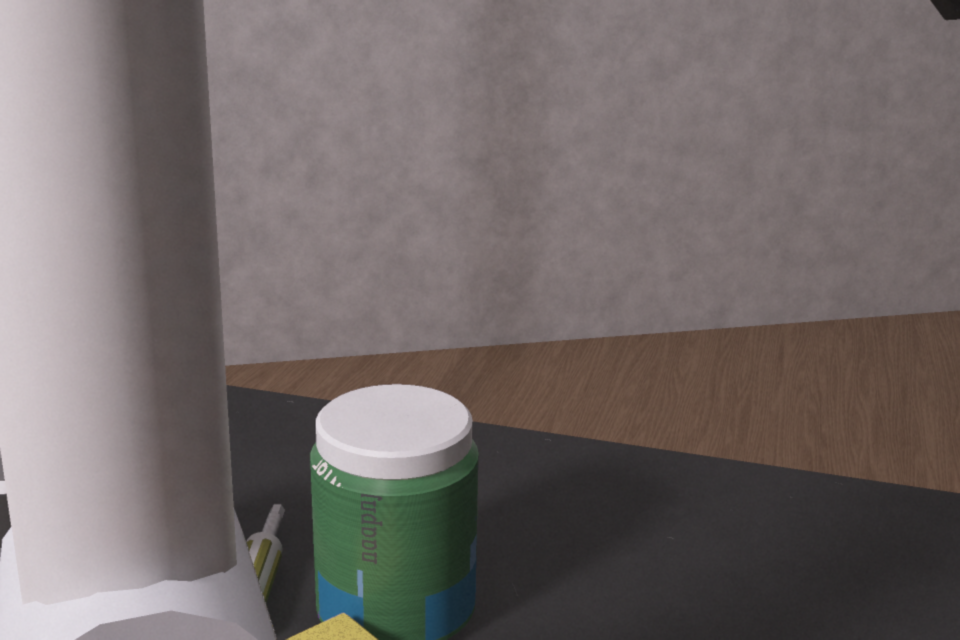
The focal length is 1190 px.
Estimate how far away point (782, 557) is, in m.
0.667
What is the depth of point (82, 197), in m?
0.264
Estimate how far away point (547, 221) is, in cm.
313.0
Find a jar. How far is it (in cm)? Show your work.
Location: (396, 512)
Edge pixels: (312, 512), (476, 512)
Size in pixels = 476 - 312 = 164 px
Physical size ≈ 7.9 cm
Depth = focal length × physical size / size in pixels = 1190 × 7.9 / 164 = 57.3 cm
